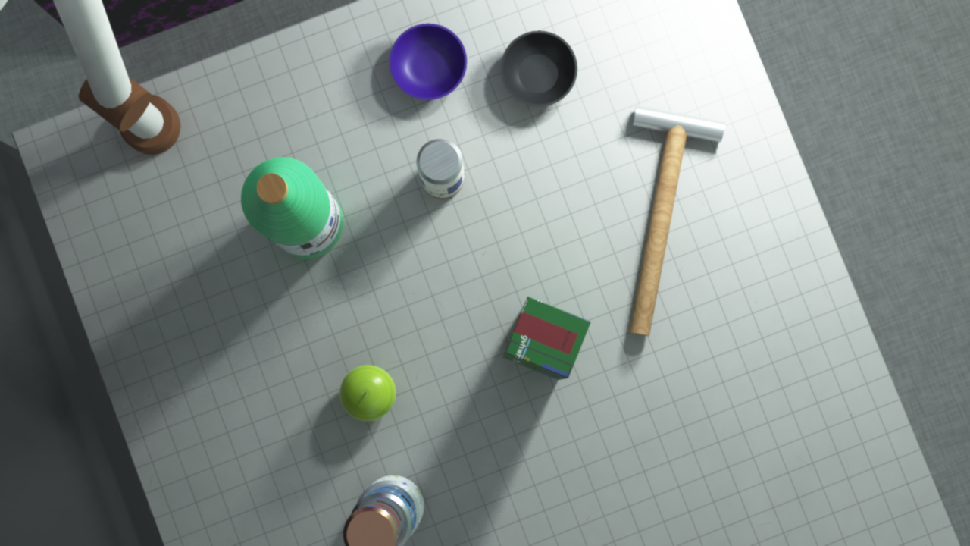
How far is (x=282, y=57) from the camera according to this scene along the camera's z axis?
6.048 ft

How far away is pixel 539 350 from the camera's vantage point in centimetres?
160.0

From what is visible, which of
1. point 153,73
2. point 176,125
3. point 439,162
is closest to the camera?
point 439,162

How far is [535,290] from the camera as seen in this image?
1.82 m

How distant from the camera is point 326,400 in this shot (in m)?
1.81

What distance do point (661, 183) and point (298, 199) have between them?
0.48m

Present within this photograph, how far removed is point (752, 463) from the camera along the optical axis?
5.917 ft

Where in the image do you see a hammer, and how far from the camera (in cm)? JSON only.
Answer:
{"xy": [664, 199], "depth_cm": 180.4}

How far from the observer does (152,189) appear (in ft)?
6.00

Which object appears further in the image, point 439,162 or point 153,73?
point 153,73

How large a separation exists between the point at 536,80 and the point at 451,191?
0.18 meters

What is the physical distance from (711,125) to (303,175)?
0.53 meters

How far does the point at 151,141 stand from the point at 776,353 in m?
0.80

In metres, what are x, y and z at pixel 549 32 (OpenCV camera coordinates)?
(0.078, -0.293, 1.813)

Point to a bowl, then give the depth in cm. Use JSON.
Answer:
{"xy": [428, 61], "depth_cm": 183.9}

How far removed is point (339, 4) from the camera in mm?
2743

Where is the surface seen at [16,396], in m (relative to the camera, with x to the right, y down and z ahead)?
(-0.490, 0.129, 1.553)

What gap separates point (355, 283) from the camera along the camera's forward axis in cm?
182.1

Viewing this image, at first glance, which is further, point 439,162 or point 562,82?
point 562,82
